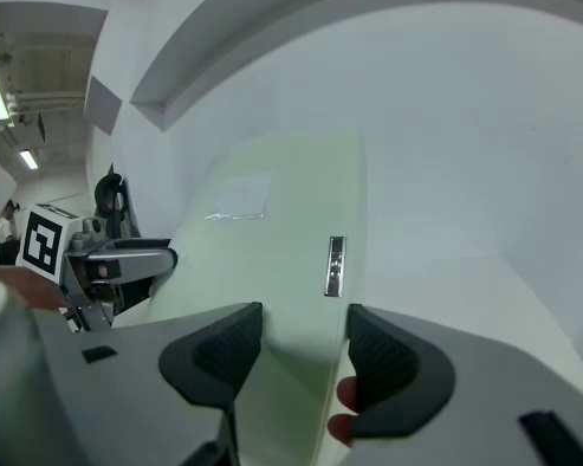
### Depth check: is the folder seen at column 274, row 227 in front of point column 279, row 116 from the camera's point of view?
yes

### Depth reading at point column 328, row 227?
about 12.4 centimetres

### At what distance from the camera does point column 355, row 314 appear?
about 9.5 centimetres

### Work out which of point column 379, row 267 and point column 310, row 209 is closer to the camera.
point column 310, row 209

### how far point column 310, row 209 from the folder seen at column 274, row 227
about 3.1 centimetres

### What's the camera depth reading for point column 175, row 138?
about 63.7 centimetres

